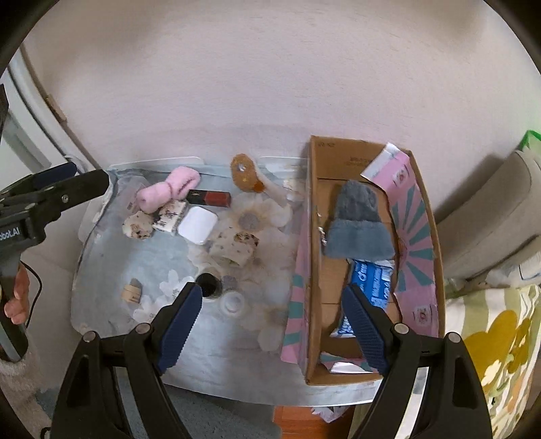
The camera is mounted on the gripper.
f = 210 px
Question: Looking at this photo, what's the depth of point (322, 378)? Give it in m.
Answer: Maybe 0.159 meters.

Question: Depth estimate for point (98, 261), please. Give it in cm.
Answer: It's about 30.7 centimeters away.

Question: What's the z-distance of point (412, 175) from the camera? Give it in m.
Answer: I'd say 0.247 meters.

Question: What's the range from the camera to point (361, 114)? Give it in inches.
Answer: I'd estimate 9.2 inches.

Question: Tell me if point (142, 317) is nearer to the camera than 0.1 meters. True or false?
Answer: False

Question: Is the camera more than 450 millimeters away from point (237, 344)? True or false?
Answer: False

